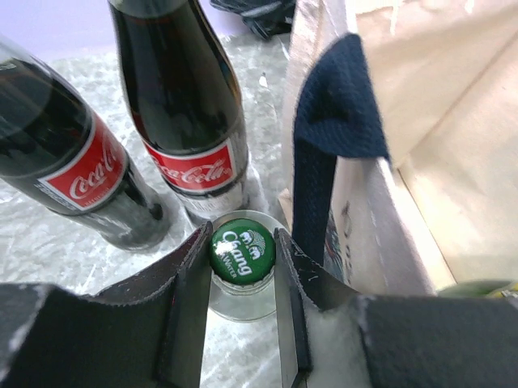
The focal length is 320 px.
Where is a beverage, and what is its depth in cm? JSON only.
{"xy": [180, 84], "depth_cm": 13.5}
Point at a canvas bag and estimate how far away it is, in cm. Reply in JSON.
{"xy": [422, 52], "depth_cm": 16.2}
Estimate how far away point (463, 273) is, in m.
0.297
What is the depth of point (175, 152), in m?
0.167
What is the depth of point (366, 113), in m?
0.072
